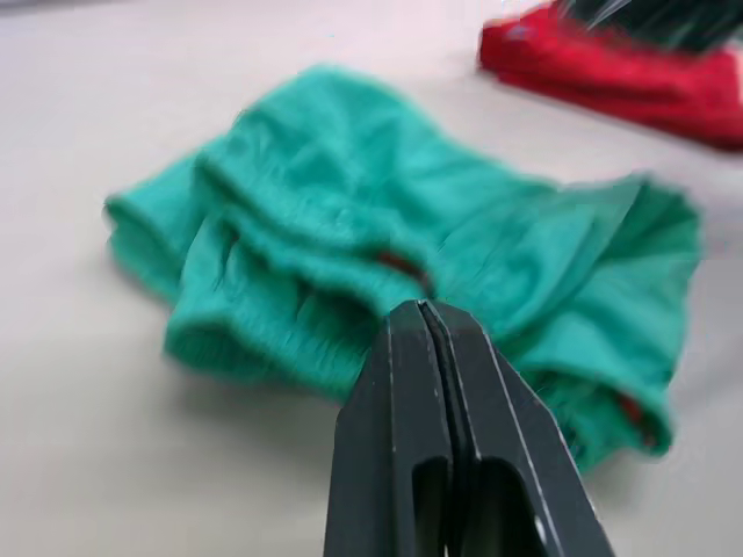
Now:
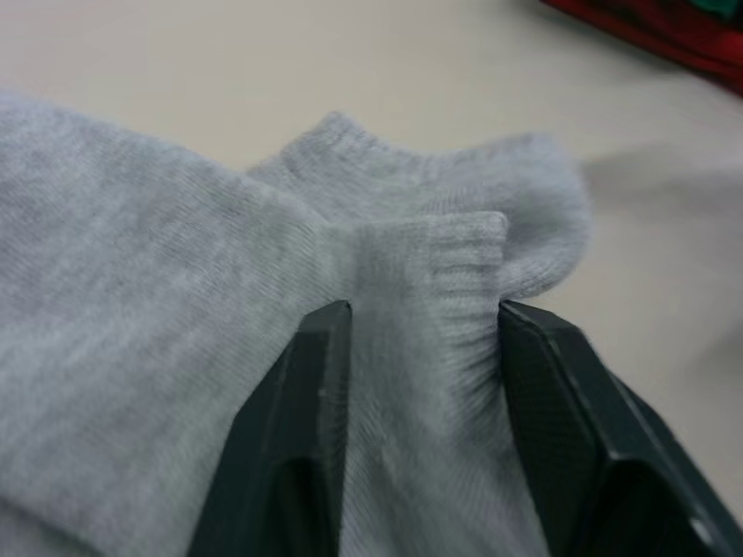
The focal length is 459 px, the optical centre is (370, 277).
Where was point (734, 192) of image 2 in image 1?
[710, 206]
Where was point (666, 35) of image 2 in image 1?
[662, 125]
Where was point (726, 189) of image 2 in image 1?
[704, 205]
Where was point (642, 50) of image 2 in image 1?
[647, 134]
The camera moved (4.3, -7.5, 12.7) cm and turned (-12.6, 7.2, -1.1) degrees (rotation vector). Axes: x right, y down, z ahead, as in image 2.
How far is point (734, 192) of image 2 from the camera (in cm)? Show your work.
In image 1: (710, 206)
Lens distortion: small
Without the rotation = (710, 206) rotated by (12.6, -7.2, 1.1) degrees = (646, 114)
Disparity in x = 646 - 734 = -88 px
Pixels from centre = 646 - 370 = 276 px
Depth = (focal length · move right - pixels from centre · move ahead) / disparity = (459 · 4.3 - 276 · 12.7) / (-88) = (1973.7 - 3505.2) / (-88) = -1531.5 / (-88) = 17.4 cm
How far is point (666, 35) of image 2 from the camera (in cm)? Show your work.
In image 1: (662, 125)
Lens distortion: small
Without the rotation = (662, 125) rotated by (12.6, -7.2, 1.1) degrees = (614, 24)
Disparity in x = 614 - 666 = -52 px
Pixels from centre = 614 - 370 = 244 px
Depth = (focal length · move right - pixels from centre · move ahead) / disparity = (459 · 4.3 - 244 · 12.7) / (-52) = (1973.7 - 3098.8) / (-52) = -1125.1 / (-52) = 21.6 cm
